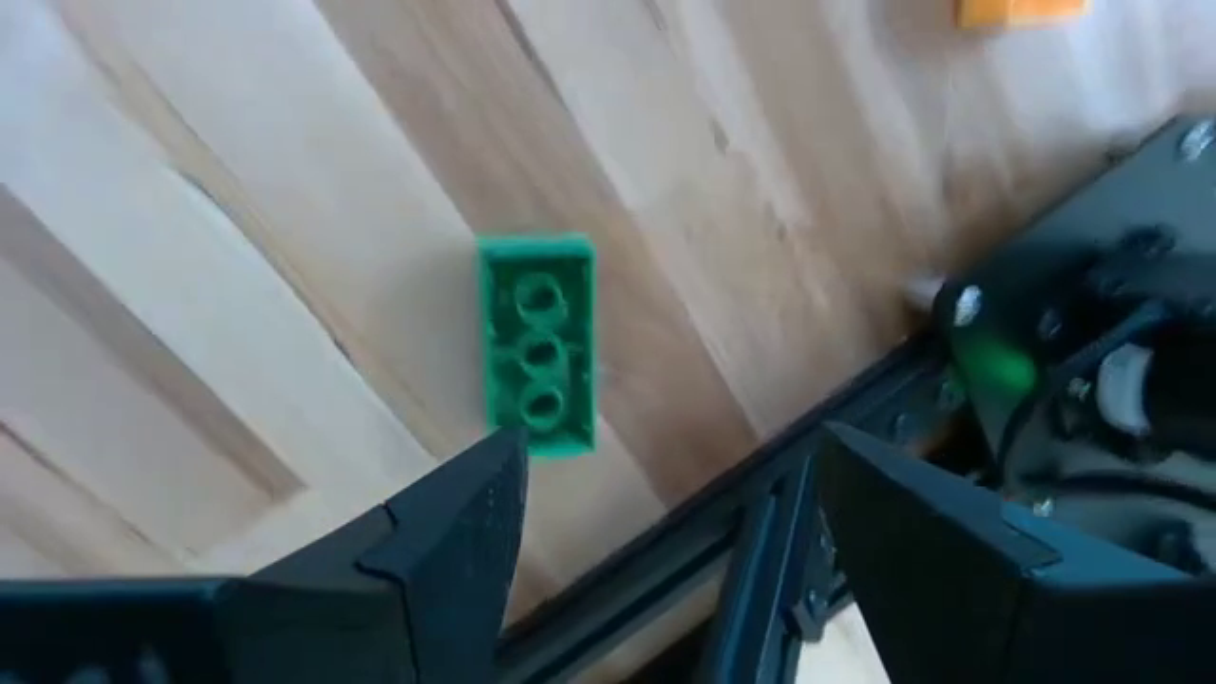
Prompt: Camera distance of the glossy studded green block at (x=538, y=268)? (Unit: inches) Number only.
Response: 7

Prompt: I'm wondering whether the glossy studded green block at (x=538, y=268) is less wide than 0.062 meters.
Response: Yes

